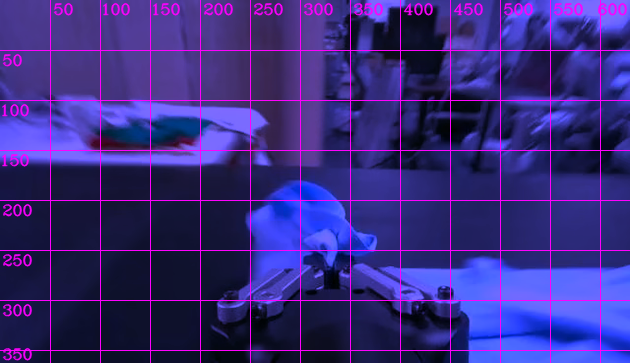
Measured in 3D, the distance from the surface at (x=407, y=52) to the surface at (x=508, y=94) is 0.72 meters.
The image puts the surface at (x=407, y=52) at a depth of 2.10 meters.
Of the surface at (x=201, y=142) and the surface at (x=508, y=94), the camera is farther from the surface at (x=508, y=94).
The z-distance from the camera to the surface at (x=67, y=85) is 1.73 meters.
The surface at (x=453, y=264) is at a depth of 0.37 meters.
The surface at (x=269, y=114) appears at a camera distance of 1.90 meters.
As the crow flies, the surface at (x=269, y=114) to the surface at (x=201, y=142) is 1.19 meters.
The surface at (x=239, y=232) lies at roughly 0.42 meters from the camera.
